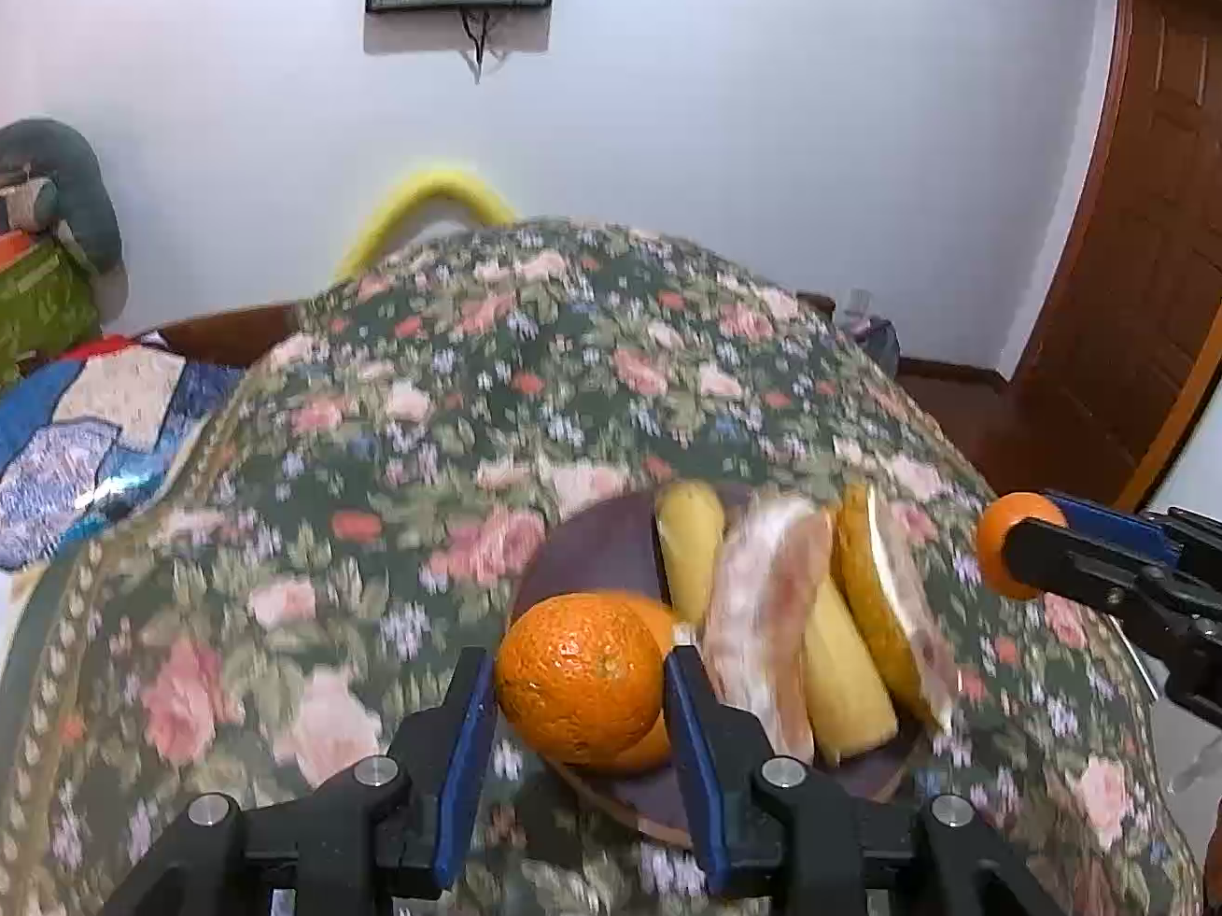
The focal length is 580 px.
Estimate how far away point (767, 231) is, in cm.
139.4
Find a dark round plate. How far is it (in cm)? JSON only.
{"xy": [605, 545], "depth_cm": 27.8}
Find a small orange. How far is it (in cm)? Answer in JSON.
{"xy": [579, 672], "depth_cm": 10.7}
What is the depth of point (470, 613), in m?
0.248
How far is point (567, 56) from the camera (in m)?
0.994
